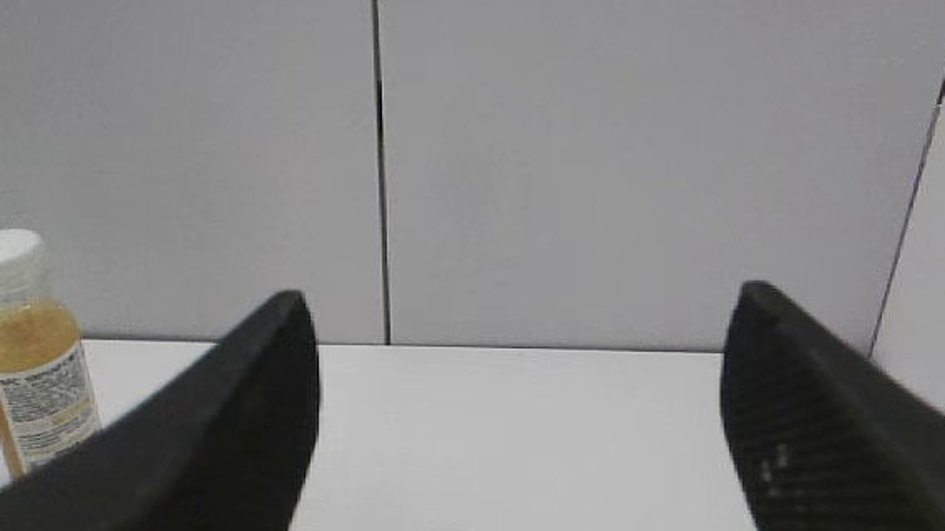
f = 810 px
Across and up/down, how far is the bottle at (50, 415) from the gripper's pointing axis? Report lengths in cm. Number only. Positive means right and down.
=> (-25.8, 22.9)
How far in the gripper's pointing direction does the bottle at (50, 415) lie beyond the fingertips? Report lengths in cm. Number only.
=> 26.6
